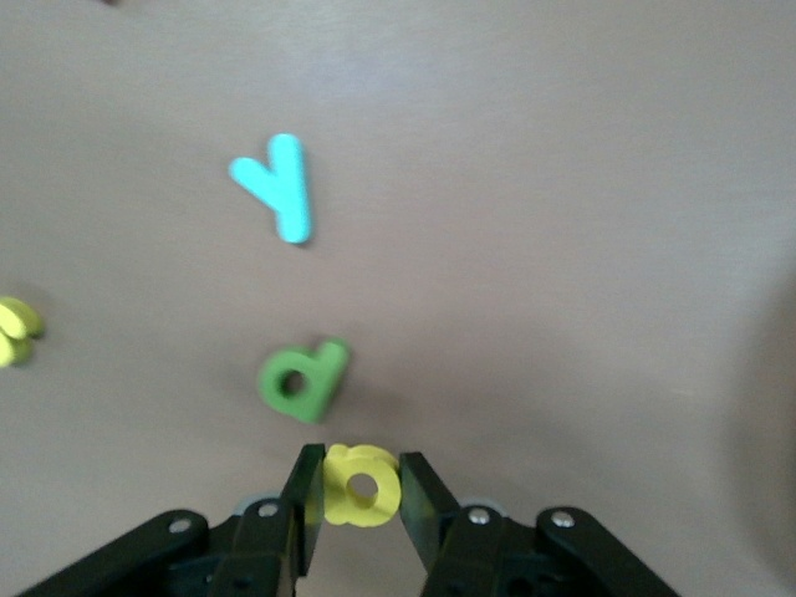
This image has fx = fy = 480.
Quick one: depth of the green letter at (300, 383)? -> 0.178 m
